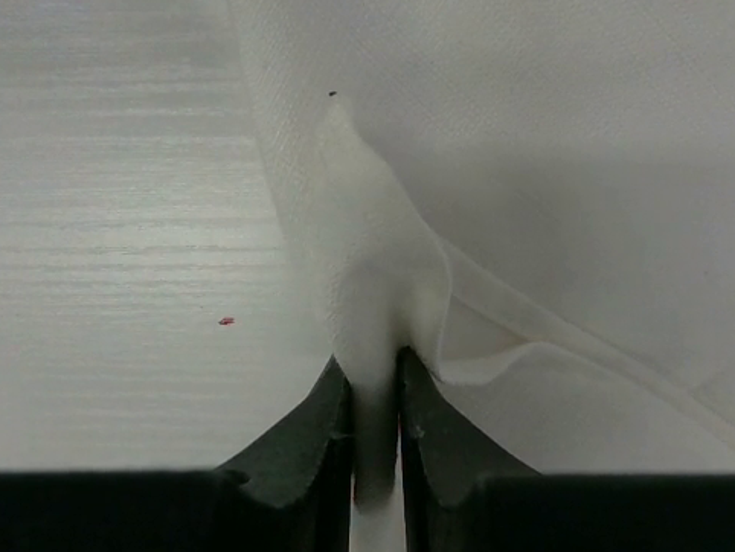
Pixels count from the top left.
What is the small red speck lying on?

The pale, streaked surface

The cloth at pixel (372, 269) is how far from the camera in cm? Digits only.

14.1

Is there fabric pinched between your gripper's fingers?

Yes, there is

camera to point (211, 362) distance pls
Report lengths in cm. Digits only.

15.3

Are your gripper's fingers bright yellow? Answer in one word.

No

